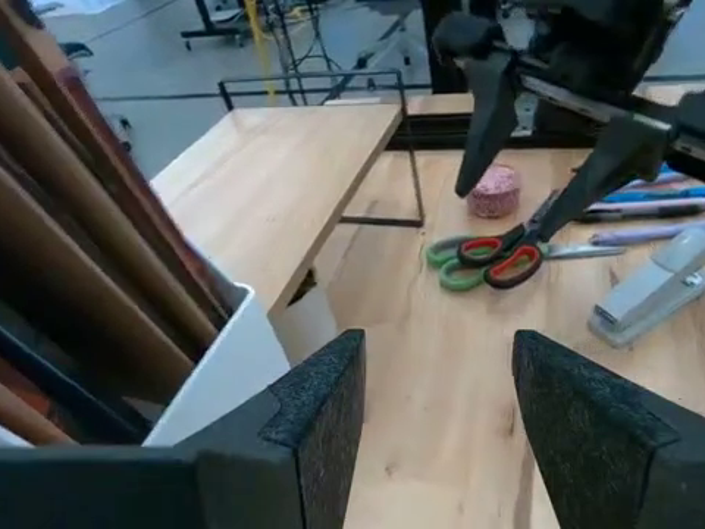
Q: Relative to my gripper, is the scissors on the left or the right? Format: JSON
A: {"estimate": "right"}
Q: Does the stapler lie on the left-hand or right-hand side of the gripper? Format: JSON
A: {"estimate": "right"}
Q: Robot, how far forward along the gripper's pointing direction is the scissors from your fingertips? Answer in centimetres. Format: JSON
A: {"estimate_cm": 32}
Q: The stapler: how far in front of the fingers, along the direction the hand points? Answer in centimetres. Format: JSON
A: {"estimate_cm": 27}
